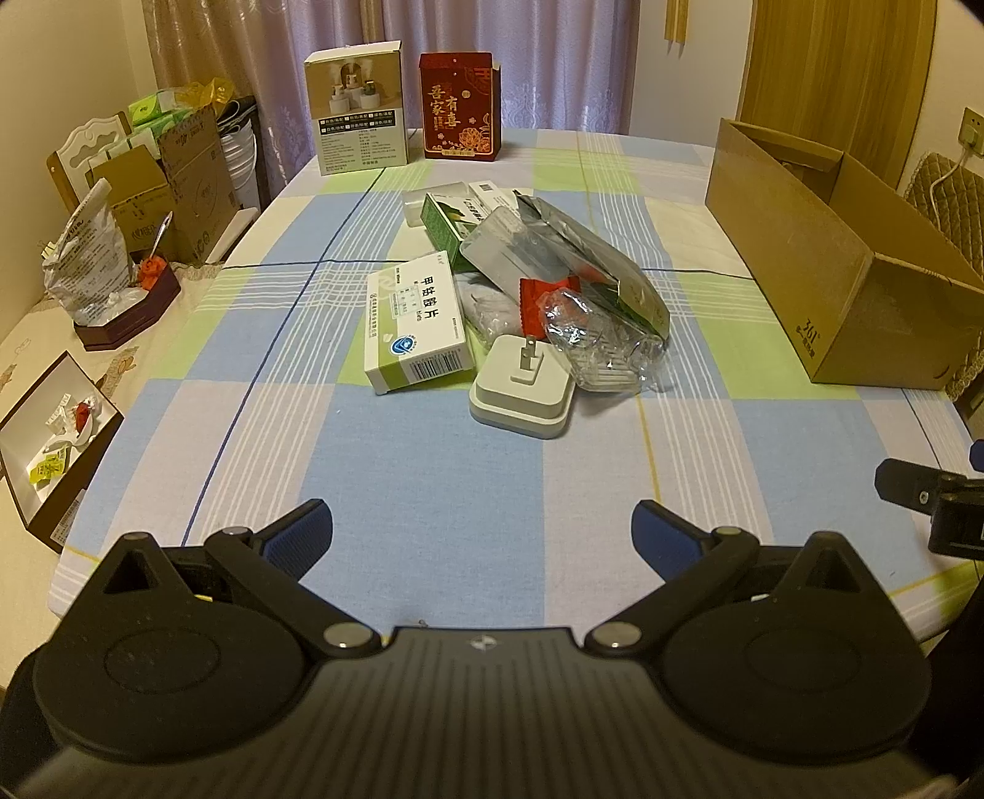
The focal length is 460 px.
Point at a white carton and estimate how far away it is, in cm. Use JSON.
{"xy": [415, 331], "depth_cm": 31.1}
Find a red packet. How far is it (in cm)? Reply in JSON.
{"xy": [459, 84], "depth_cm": 52.2}
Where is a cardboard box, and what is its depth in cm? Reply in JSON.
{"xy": [855, 236], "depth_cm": 23.7}
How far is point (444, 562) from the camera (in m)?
0.23
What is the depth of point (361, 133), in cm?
55.5
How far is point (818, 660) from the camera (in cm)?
4.4
